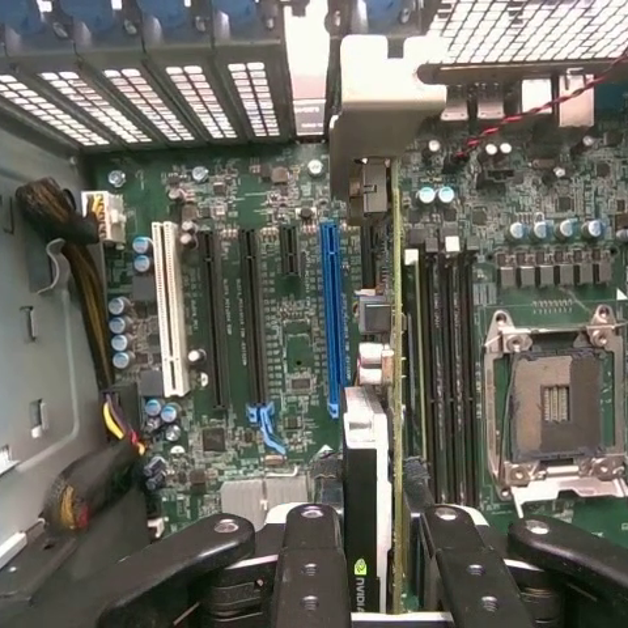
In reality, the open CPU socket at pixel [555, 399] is 7.7 centimetres wide.
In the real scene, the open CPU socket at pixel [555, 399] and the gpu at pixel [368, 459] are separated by 18.3 centimetres, point to point.
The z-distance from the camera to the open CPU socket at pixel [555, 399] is 27.4 centimetres.
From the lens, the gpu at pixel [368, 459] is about 12.6 centimetres away.
